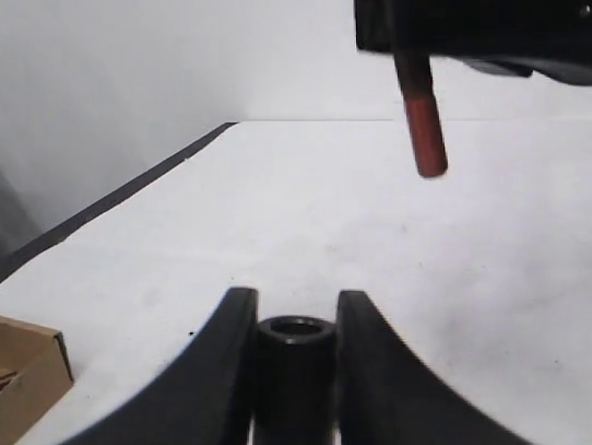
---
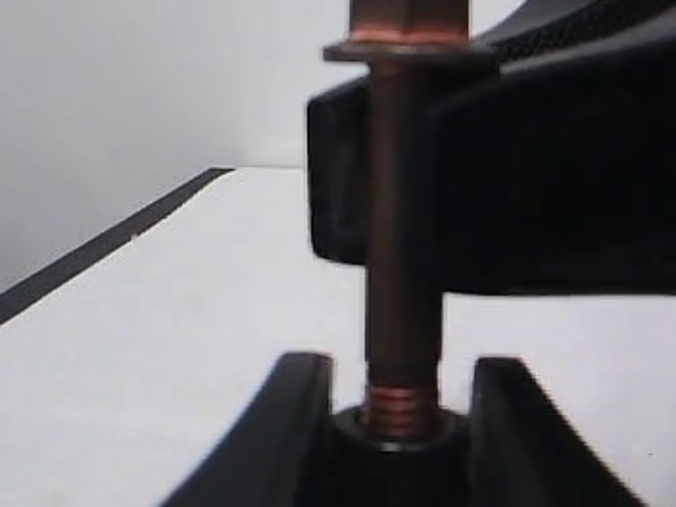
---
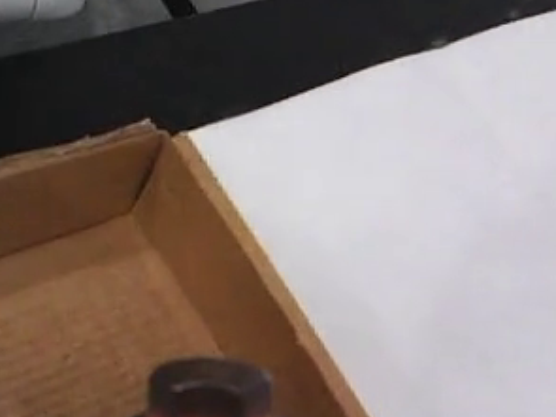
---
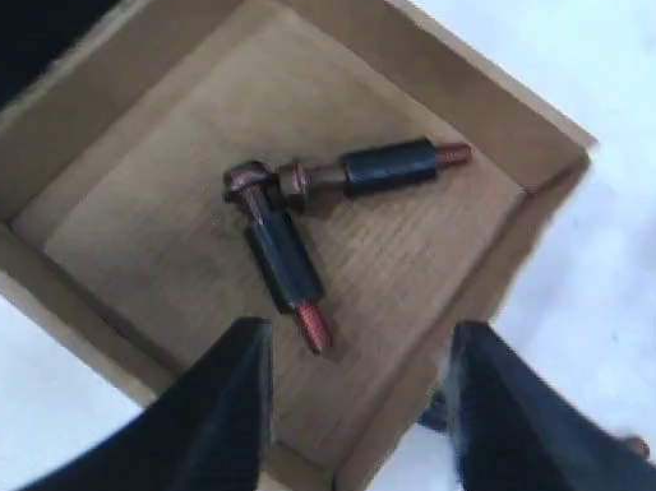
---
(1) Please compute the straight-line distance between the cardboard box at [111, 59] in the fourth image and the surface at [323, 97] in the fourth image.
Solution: 8.0 cm.
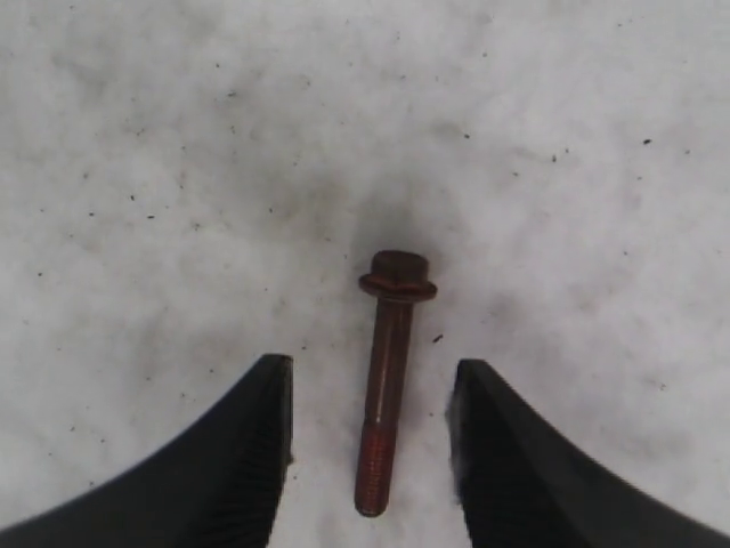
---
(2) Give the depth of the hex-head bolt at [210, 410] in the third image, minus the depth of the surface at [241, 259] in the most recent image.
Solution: -5.7 cm.
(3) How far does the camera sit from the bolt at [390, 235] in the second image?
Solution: 10.6 cm.
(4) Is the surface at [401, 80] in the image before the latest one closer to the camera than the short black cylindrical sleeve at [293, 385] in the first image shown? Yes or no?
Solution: No.
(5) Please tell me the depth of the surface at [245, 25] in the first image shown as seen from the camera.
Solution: 76.2 cm.
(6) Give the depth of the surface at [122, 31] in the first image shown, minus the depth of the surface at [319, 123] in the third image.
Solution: 48.7 cm.
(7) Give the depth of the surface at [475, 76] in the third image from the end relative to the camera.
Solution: 40.4 cm.
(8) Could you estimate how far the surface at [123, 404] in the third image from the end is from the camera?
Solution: 27.3 cm.
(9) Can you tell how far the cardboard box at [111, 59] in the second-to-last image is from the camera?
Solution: 22.1 cm.
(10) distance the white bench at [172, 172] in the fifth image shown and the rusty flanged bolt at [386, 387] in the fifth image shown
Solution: 8.8 cm.
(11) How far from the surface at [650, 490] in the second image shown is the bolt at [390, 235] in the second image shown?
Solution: 33.4 cm.
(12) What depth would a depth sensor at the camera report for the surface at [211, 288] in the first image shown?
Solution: 44.9 cm.
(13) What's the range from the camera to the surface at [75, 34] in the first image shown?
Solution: 89.0 cm.
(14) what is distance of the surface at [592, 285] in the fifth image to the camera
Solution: 14.7 cm.
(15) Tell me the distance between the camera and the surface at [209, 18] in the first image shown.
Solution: 77.7 cm.
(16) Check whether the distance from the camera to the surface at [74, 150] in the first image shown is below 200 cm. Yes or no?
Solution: Yes.
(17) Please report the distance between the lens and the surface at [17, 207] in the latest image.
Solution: 17.9 cm.
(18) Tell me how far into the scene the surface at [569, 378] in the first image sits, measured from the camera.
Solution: 31.8 cm.
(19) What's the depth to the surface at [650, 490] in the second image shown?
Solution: 39.9 cm.
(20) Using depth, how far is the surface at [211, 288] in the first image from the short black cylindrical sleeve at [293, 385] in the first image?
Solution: 34.9 cm.
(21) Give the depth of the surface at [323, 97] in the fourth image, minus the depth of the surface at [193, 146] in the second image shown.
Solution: -62.7 cm.
